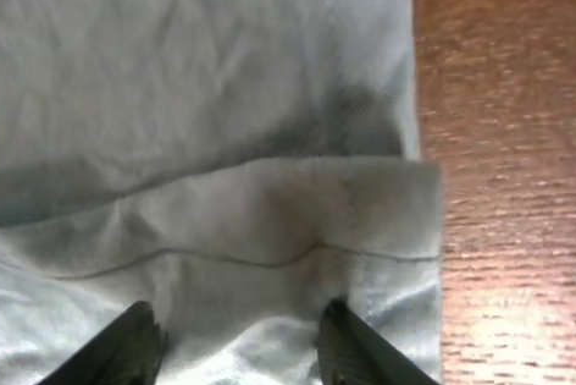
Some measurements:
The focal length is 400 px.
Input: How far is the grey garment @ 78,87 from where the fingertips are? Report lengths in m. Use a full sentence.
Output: The Euclidean distance from the gripper fingertips to the grey garment @ 78,87 is 0.071 m.
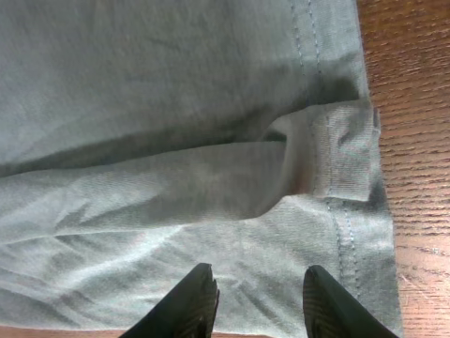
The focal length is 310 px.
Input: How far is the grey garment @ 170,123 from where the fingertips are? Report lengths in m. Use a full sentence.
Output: The Euclidean distance from the gripper fingertips to the grey garment @ 170,123 is 0.072 m.
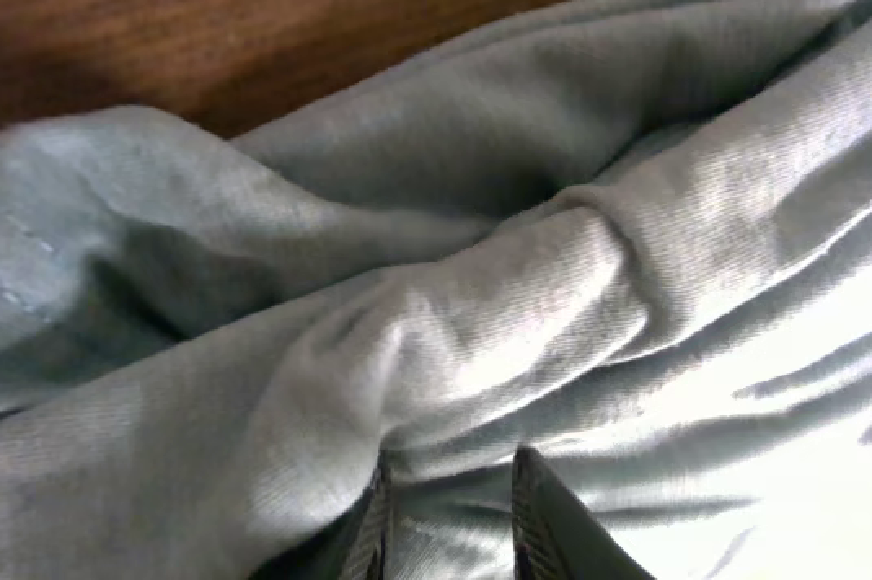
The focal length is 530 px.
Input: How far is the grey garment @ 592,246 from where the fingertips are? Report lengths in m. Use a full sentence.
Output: The Euclidean distance from the gripper fingertips to the grey garment @ 592,246 is 0.048 m.
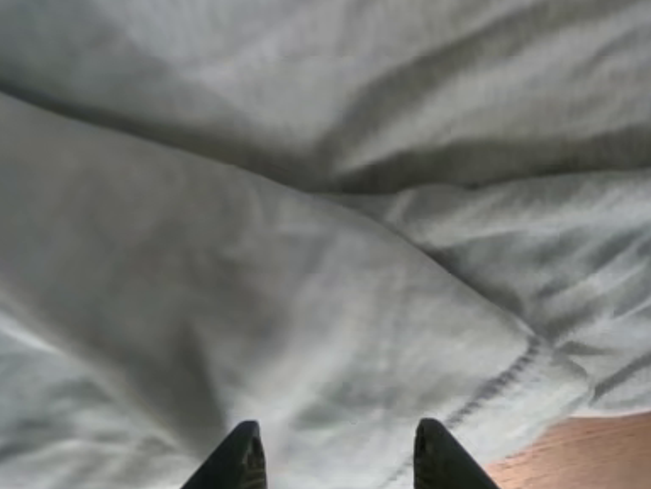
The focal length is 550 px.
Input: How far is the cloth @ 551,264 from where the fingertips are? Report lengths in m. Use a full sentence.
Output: The Euclidean distance from the gripper fingertips to the cloth @ 551,264 is 0.096 m.
